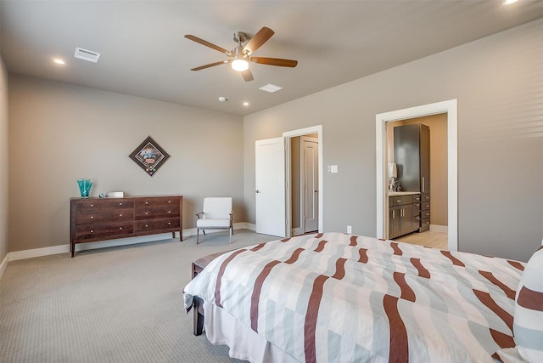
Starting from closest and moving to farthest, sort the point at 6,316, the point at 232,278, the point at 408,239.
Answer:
1. the point at 232,278
2. the point at 6,316
3. the point at 408,239

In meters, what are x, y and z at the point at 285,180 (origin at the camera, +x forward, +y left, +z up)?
(5.26, -0.29, 0.02)

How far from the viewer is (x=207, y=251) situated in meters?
4.23

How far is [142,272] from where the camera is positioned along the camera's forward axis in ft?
10.8

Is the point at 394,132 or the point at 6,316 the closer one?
the point at 6,316

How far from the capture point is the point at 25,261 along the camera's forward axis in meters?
3.71

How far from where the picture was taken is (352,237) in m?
2.29

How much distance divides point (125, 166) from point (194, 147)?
1.42m

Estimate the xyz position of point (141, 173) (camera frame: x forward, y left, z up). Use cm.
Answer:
(489, 252, 15)

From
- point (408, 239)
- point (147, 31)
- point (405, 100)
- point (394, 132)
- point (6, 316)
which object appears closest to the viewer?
point (6, 316)

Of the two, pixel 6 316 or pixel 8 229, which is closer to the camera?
pixel 6 316

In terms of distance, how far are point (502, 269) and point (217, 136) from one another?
5.37 m

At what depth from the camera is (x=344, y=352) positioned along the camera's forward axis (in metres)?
1.00

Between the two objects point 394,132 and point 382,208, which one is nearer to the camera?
point 382,208

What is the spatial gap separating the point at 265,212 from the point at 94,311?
366cm

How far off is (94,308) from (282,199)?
356 centimetres

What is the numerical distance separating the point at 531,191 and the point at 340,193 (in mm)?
2265

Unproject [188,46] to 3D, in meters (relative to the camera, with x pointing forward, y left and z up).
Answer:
(2.99, 0.98, 1.60)

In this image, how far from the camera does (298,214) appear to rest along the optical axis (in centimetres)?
571

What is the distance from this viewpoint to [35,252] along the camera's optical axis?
3.94m

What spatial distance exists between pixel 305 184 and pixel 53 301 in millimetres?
4636

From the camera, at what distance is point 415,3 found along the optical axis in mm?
2299

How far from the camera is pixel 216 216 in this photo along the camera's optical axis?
17.5 ft
